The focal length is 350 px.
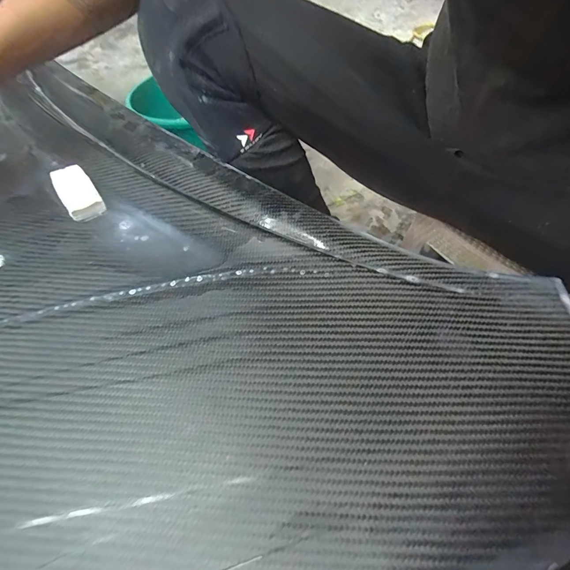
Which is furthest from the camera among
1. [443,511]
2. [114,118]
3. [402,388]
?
[114,118]

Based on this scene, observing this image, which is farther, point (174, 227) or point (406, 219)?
point (406, 219)

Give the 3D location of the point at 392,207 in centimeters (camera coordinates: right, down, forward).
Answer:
(24.5, -17.6, 78.5)

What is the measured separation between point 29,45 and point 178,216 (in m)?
0.223

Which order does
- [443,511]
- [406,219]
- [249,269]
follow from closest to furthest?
1. [443,511]
2. [249,269]
3. [406,219]

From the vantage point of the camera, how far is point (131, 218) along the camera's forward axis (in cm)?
34.7

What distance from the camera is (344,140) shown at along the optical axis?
1.239 ft

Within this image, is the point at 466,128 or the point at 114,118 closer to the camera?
the point at 466,128

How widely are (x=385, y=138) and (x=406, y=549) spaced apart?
355 millimetres

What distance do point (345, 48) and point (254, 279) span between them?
0.273m

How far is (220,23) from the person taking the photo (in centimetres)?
32.1

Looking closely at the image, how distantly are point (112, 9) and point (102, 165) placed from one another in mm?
151

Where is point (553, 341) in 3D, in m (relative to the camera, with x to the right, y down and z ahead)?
(0.191, 0.040, 0.246)

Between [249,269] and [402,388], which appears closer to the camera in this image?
[402,388]

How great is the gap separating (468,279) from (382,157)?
171 millimetres

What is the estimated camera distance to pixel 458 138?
31.0 cm

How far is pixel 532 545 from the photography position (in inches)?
6.97

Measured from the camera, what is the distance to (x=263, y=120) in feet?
1.275

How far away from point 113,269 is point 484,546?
12.65 inches

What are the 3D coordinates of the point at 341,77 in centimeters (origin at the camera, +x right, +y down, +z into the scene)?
(6.0, -21.8, 36.4)

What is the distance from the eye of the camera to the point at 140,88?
68.1 centimetres

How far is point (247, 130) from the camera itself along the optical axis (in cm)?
38.5

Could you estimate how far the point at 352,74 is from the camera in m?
0.364
